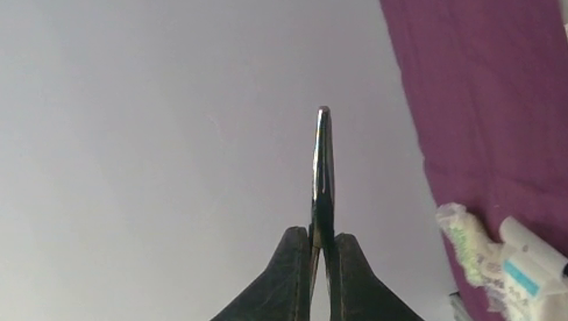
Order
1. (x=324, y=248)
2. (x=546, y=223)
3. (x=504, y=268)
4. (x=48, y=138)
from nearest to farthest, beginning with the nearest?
(x=324, y=248) < (x=546, y=223) < (x=504, y=268) < (x=48, y=138)

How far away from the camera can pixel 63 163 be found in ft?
2.703

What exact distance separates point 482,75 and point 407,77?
0.251m

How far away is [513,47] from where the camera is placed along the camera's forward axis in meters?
0.387

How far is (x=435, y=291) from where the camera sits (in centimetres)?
88.4

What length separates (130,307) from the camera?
34.14 inches

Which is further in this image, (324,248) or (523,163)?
(523,163)

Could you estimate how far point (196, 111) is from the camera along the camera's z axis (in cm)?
81.7

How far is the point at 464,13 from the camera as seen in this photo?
457mm

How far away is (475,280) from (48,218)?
65.8 centimetres

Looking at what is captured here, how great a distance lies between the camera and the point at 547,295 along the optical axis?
390mm

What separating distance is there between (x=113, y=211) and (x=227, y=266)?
205mm

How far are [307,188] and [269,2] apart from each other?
0.302 m

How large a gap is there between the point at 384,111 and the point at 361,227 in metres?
0.203

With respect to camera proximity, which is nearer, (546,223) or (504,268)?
(546,223)

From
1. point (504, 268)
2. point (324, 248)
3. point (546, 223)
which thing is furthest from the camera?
point (504, 268)

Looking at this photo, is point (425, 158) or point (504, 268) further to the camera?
point (425, 158)

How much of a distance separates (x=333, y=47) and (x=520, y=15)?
0.460 meters

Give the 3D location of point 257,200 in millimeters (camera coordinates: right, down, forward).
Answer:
(-41, 67, 844)

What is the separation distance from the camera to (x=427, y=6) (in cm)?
54.7

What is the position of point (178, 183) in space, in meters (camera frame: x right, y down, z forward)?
(-0.168, 0.038, 0.836)

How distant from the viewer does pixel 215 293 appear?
0.869 meters

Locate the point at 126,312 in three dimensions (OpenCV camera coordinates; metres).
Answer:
(-0.264, 0.258, 0.869)
